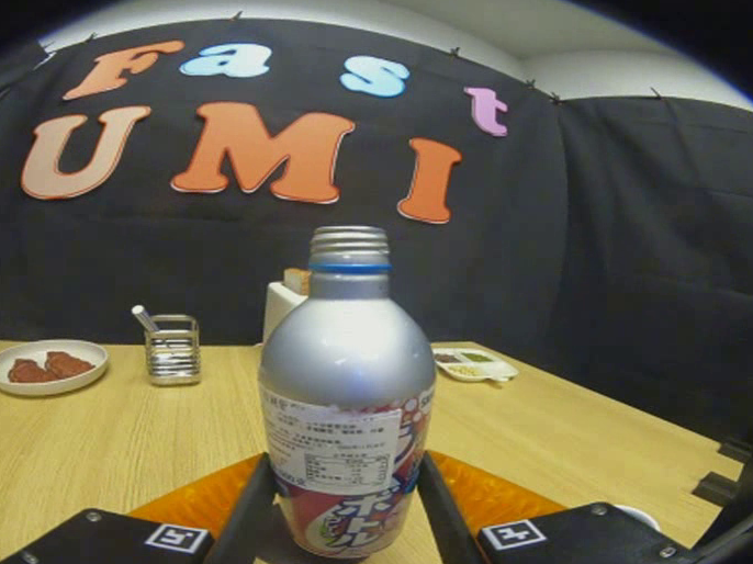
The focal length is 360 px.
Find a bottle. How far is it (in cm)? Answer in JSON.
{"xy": [348, 372], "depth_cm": 10.4}
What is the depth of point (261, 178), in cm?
58.1
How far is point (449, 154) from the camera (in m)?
0.644
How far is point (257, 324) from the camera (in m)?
0.677
